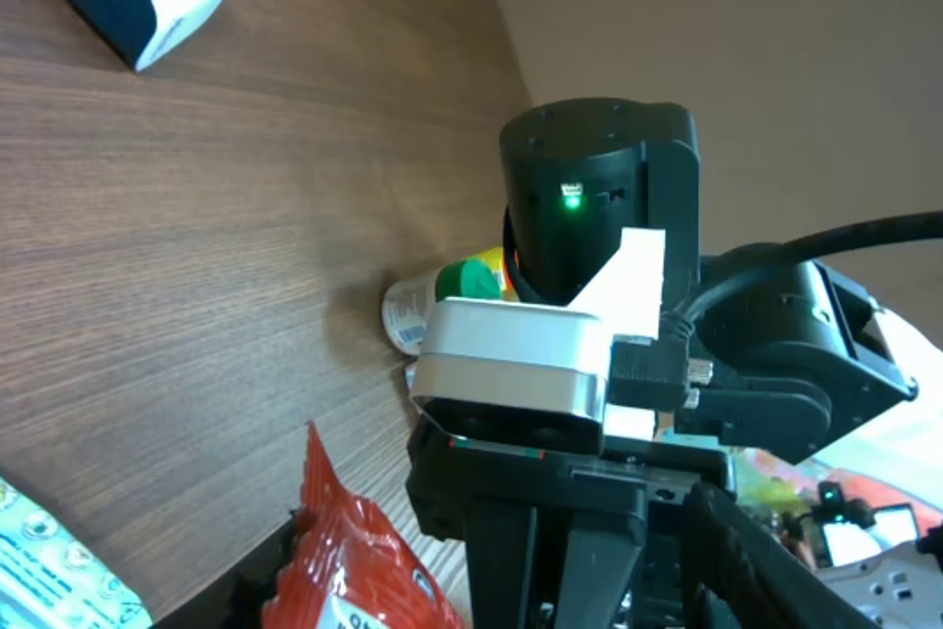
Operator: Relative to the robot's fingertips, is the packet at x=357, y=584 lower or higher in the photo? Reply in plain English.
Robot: In the photo, the packet at x=357, y=584 appears lower than the robot's fingertips.
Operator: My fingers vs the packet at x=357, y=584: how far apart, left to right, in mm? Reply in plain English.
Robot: Around 22 mm left.
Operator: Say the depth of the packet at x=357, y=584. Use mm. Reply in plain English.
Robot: Roughly 79 mm from the viewpoint.
